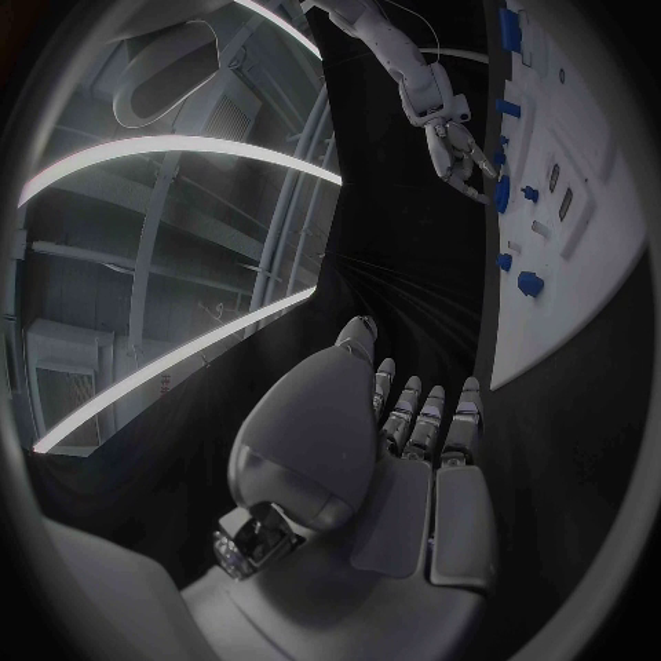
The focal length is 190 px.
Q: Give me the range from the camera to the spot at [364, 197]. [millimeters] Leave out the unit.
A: 1315
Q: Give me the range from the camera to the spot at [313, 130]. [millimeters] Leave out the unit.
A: 2058
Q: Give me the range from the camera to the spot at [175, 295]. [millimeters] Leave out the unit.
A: 1591
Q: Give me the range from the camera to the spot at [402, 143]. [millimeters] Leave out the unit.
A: 936
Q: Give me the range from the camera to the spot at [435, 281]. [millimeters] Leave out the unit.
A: 1046
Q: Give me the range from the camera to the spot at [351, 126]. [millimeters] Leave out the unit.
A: 1023
